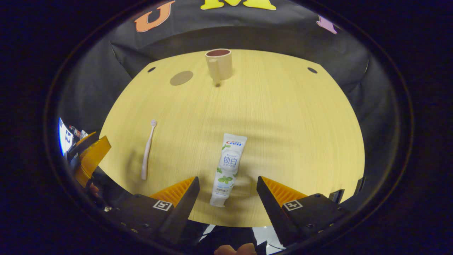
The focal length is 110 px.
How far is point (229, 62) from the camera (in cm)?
28.5
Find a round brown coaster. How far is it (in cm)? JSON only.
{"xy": [181, 77], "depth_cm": 35.2}
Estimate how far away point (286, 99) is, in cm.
27.1
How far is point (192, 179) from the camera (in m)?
0.135
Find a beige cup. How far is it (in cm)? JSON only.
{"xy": [219, 63], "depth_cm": 27.7}
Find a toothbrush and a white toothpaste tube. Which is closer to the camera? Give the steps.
Toothbrush: pixel (147, 150), depth ≈ 22.6 cm
White toothpaste tube: pixel (227, 166), depth ≈ 19.0 cm
Compare the depths: 19.0 < 22.6
Closer: white toothpaste tube
